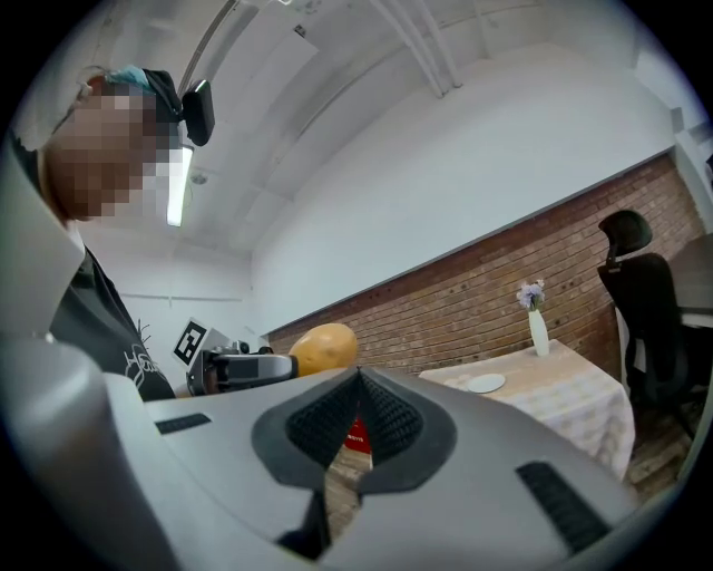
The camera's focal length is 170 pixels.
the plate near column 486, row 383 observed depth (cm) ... 53.8
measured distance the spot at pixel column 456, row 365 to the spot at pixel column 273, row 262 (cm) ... 266.9
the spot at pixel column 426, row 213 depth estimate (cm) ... 107.4
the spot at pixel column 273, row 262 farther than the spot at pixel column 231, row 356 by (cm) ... 233.5
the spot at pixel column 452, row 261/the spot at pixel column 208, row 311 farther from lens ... spot at pixel column 208, row 311
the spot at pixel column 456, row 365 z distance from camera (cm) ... 99.4
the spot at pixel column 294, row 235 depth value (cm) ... 213.0
